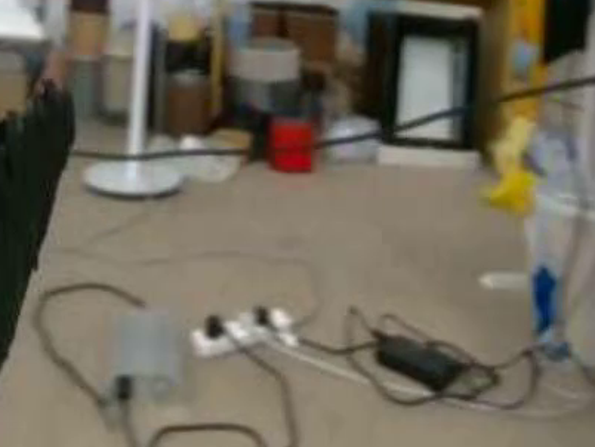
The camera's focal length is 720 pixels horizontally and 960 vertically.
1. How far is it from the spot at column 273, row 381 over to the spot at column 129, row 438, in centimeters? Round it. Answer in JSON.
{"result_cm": 30}
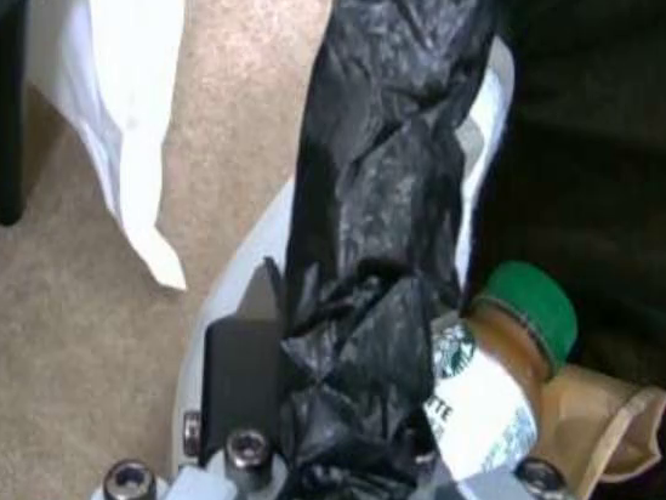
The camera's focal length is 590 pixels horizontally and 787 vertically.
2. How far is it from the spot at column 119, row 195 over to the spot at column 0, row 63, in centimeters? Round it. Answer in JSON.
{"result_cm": 10}
